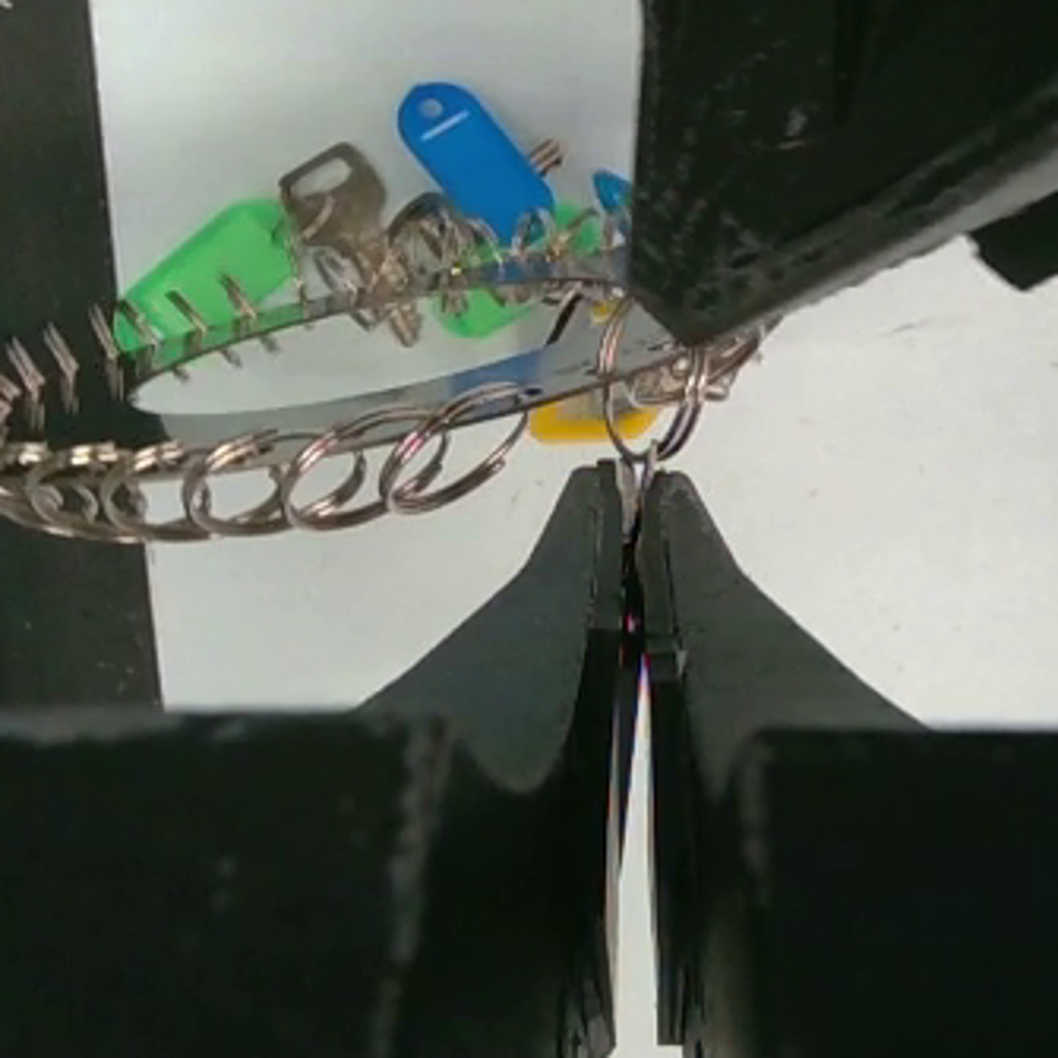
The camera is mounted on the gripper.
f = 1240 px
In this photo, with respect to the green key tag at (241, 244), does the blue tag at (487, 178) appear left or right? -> right
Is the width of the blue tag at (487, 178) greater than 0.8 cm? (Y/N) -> Y
